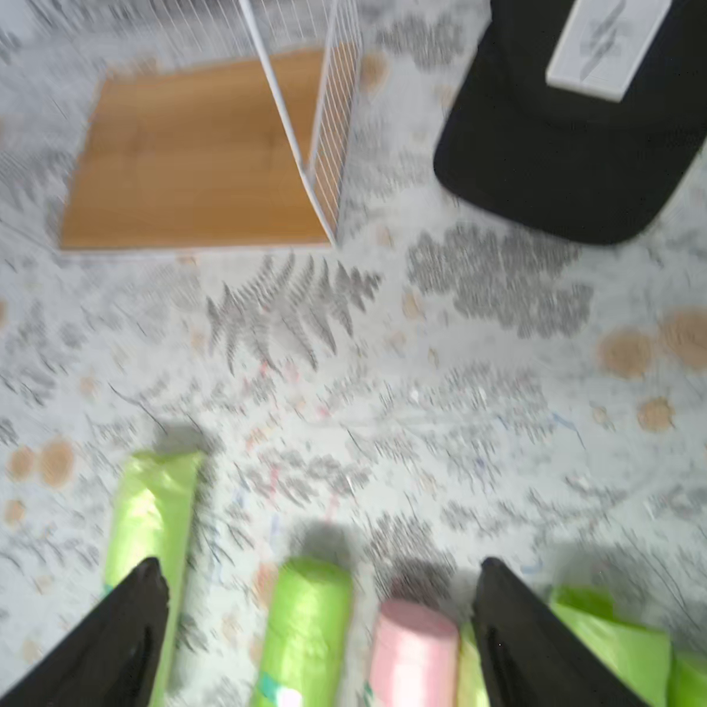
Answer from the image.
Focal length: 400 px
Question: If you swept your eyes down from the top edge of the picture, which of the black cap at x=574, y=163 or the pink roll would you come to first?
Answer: The black cap

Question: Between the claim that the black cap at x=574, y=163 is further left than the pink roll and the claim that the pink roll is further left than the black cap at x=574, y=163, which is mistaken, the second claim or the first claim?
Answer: The first claim

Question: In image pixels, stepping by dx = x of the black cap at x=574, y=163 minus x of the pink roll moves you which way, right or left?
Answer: Right

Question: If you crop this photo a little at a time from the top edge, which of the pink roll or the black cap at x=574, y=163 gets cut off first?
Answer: The black cap

